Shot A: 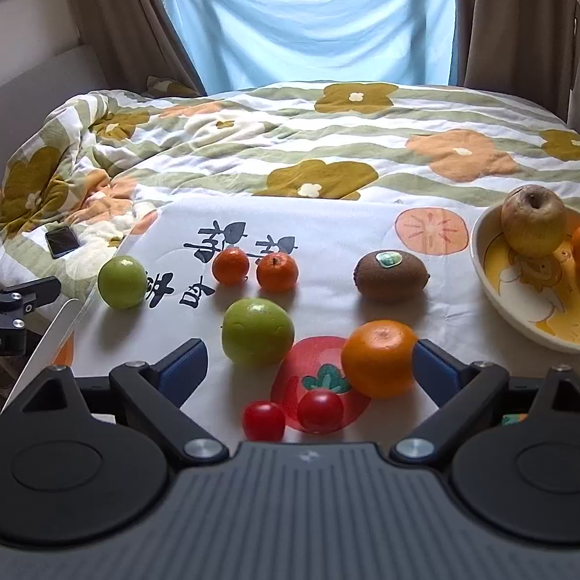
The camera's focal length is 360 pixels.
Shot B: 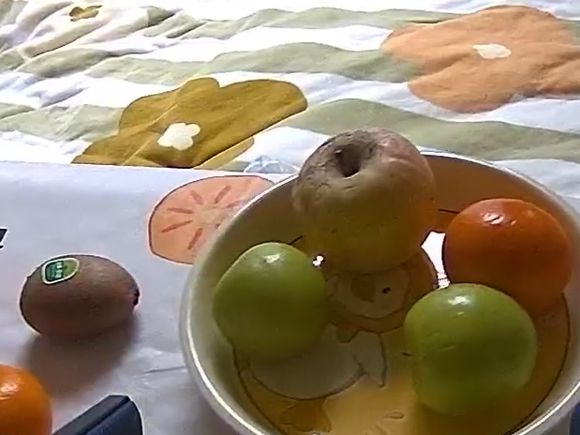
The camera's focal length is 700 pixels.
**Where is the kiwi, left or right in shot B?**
left

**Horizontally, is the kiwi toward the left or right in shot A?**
right

